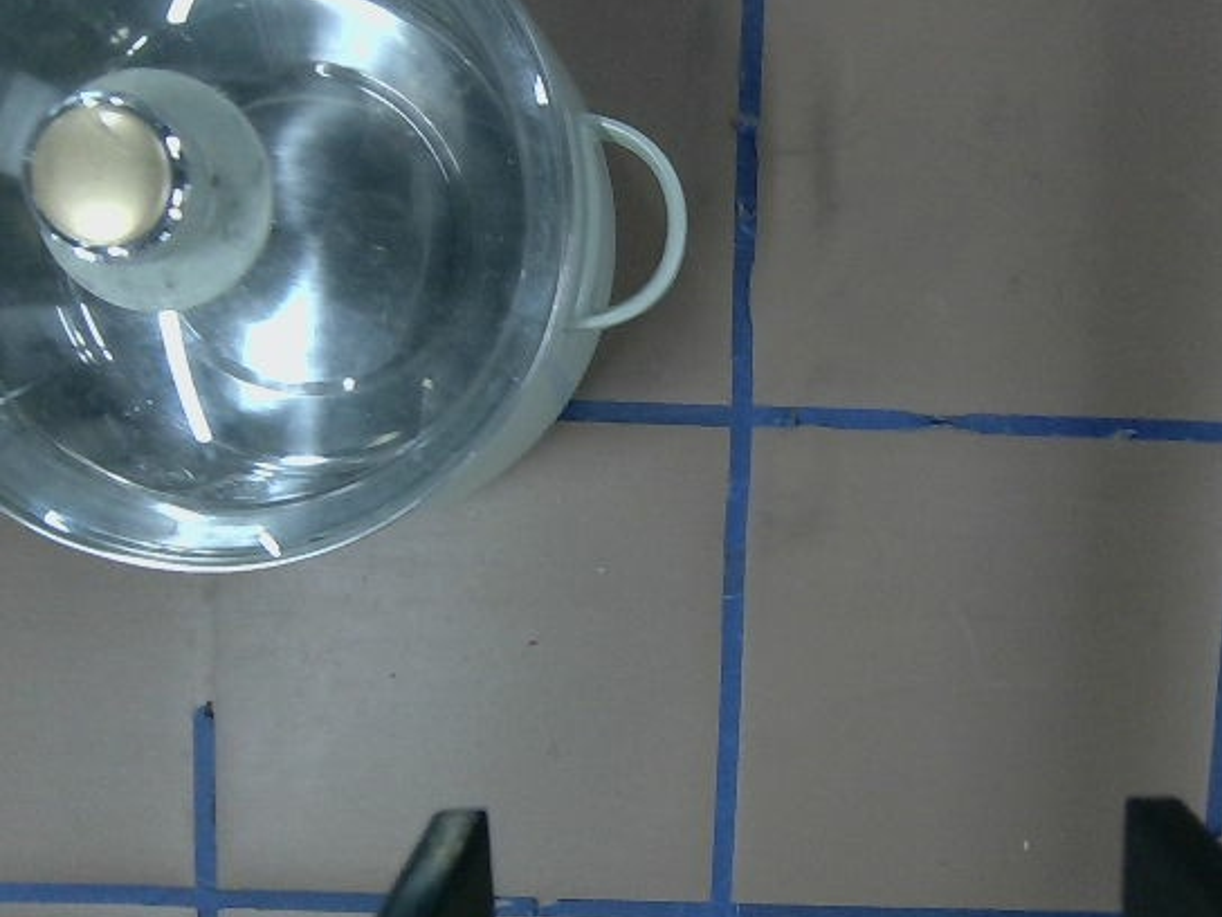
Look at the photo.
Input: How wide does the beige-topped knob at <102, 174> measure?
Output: 1.5 inches
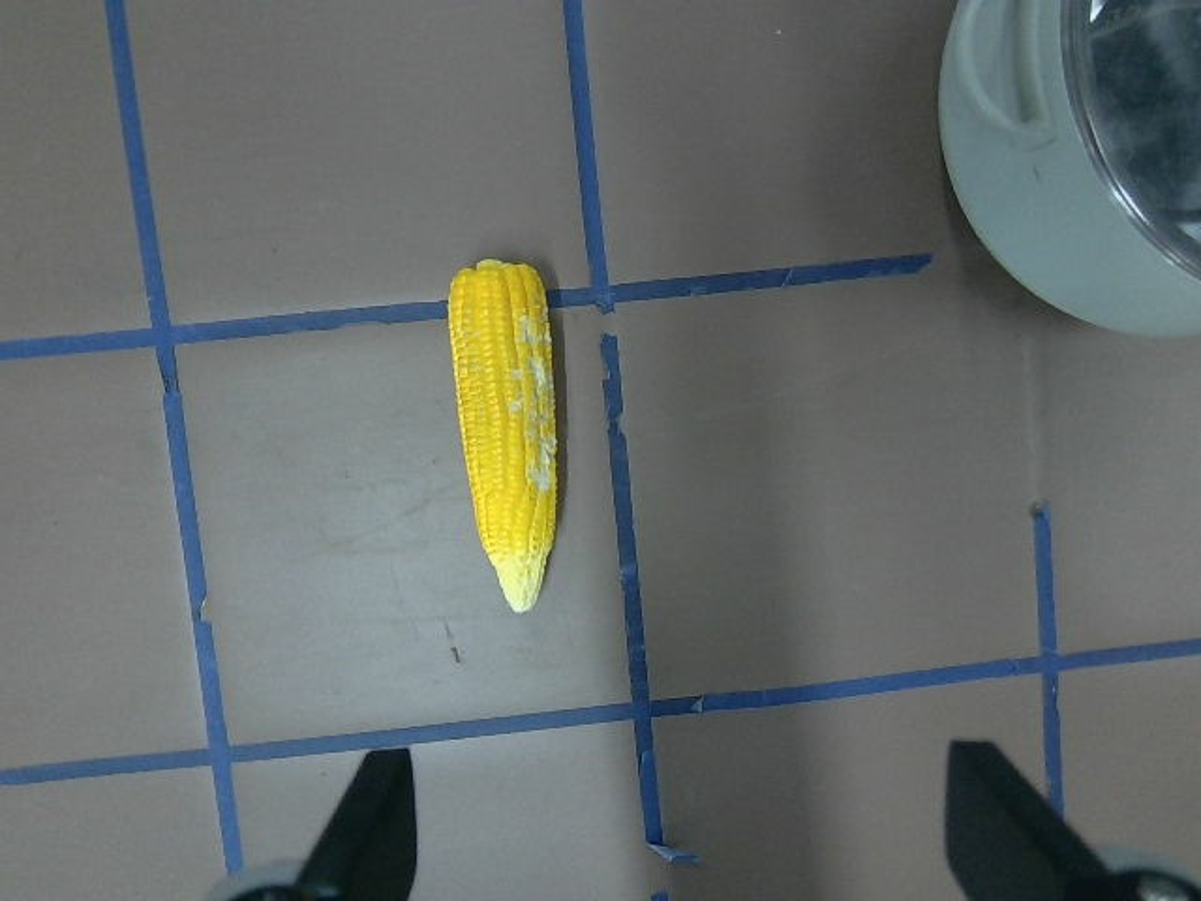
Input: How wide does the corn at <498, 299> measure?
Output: 1.9 inches
